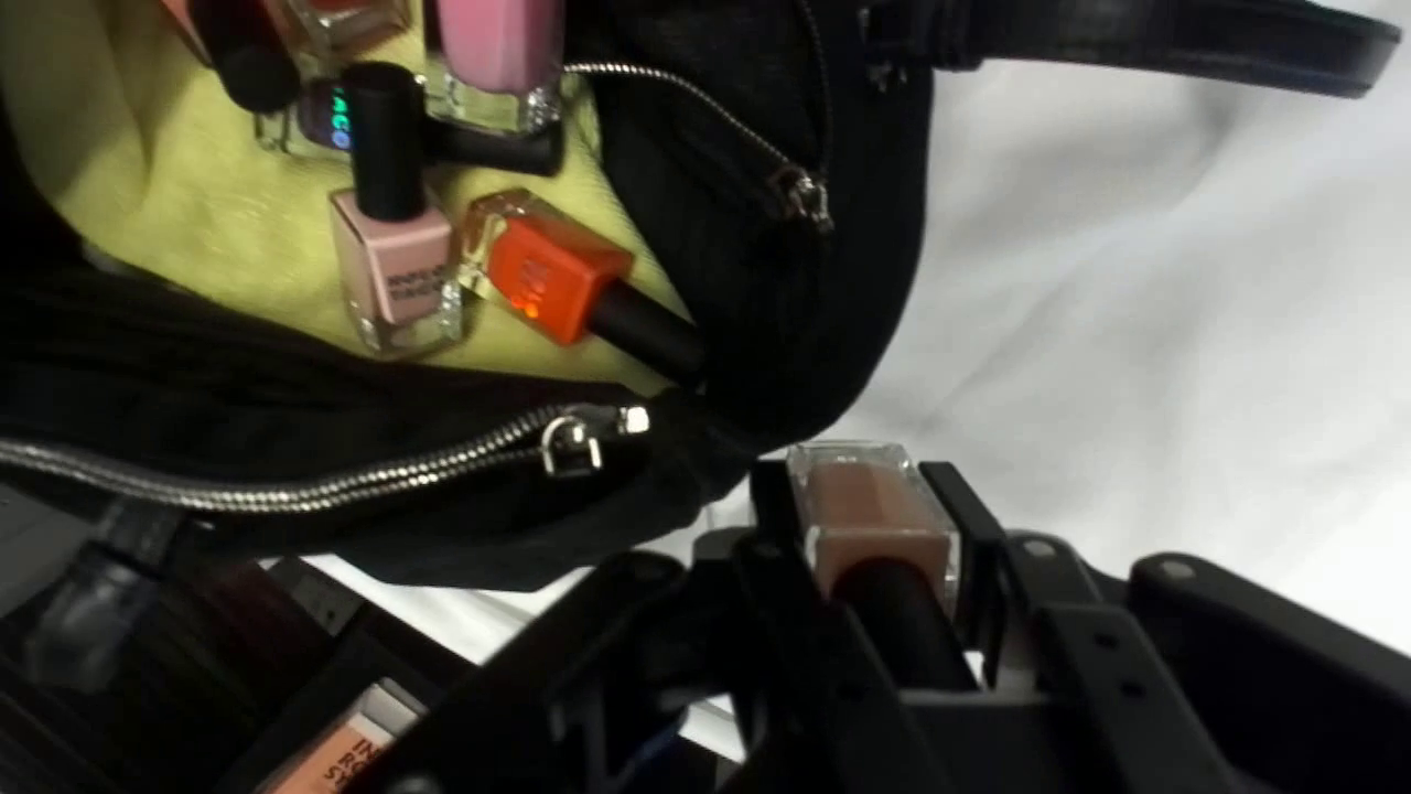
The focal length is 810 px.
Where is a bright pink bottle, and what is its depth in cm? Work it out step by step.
Location: (501, 43)
Edges: (428, 67), (561, 67)
Size in pixels = 561 - 428 = 133 px
True size ≈ 3.4 cm
Distance from the camera = focal length * true size / size in pixels = 810 * 3.4 / 133 = 20.7 cm
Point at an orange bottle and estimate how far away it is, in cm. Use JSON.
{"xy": [558, 269], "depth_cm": 22.5}
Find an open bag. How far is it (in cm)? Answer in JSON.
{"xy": [817, 332], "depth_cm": 21.2}
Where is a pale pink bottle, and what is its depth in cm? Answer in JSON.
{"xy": [402, 264], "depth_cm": 22.1}
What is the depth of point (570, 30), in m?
0.223
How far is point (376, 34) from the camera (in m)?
0.230
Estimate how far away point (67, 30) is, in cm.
20.7
